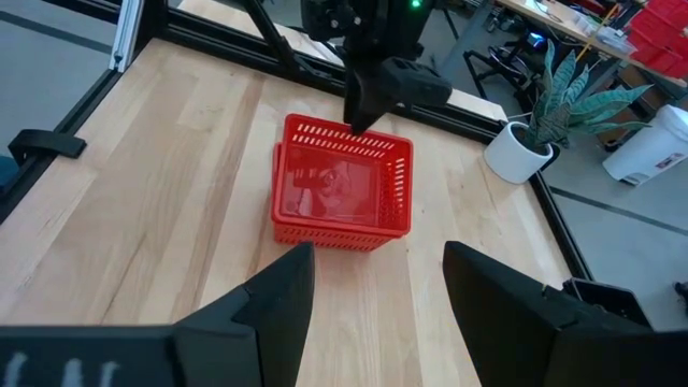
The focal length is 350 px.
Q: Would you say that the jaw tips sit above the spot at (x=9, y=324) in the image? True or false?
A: true
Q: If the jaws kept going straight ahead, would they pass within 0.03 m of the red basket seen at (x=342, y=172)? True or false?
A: false
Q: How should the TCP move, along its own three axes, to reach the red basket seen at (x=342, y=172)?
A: left: 0.014 m, then down: 0.062 m, then forward: 0.300 m
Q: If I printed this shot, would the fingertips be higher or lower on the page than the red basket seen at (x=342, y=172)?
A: lower
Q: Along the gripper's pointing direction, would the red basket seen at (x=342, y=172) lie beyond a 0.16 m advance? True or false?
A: true
